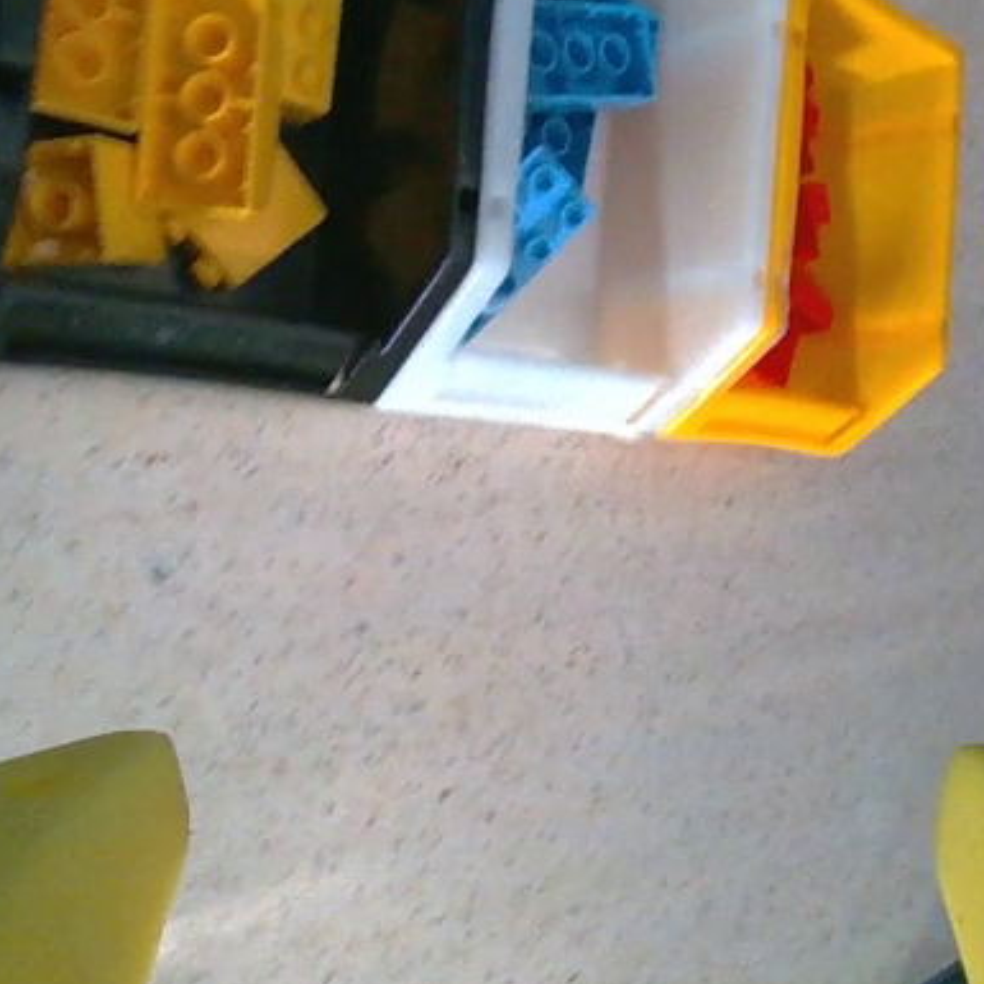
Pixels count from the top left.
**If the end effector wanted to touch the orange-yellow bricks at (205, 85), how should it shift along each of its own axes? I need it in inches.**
Go 3.8in left, 1.3in up and 8.4in forward.

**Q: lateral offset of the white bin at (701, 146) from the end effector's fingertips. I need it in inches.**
Probably 2.0in right.

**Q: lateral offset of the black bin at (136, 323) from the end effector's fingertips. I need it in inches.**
Probably 4.3in left.

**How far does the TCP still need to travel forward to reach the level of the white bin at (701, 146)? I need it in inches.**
12.0in forward.

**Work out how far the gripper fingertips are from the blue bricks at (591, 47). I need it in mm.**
Around 292mm, I'd say.

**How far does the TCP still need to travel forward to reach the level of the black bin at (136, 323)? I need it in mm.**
It's 169mm.

